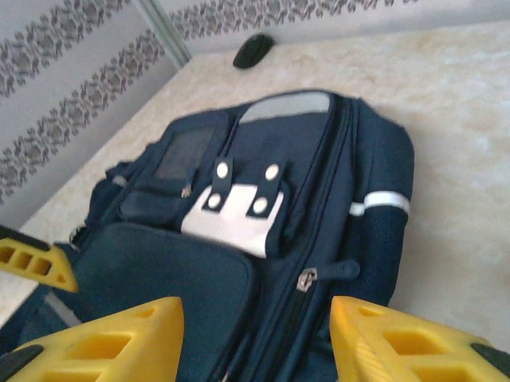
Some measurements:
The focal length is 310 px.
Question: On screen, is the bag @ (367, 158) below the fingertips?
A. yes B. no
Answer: B. no

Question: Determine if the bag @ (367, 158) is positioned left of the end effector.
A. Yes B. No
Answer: B. No

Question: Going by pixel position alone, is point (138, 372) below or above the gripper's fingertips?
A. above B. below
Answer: B. below

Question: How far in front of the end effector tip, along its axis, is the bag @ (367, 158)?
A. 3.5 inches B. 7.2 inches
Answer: B. 7.2 inches

